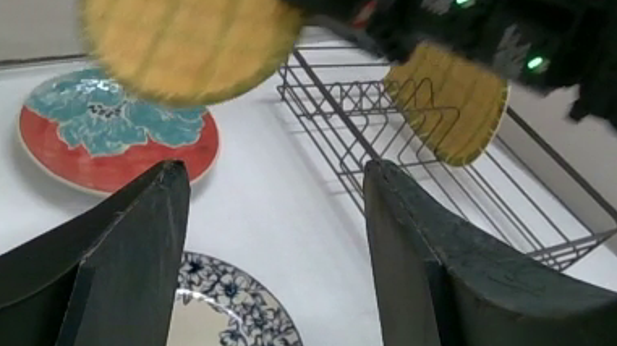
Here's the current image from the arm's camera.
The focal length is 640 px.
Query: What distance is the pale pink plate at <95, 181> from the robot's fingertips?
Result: This image doesn't seem to have a pale pink plate in it.
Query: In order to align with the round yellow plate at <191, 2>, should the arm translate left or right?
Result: left
